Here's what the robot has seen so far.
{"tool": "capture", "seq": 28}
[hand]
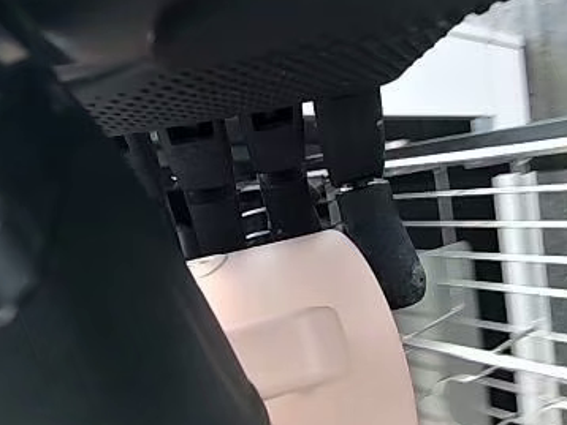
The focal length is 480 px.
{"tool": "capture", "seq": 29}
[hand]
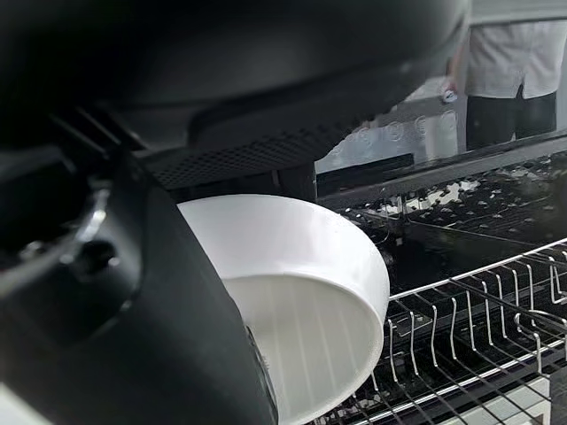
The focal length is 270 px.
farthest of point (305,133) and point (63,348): Point (305,133)
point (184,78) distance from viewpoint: 5 centimeters
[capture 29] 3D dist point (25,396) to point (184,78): 6 centimeters
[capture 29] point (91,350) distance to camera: 4 centimeters
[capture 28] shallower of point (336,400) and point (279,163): Point (336,400)
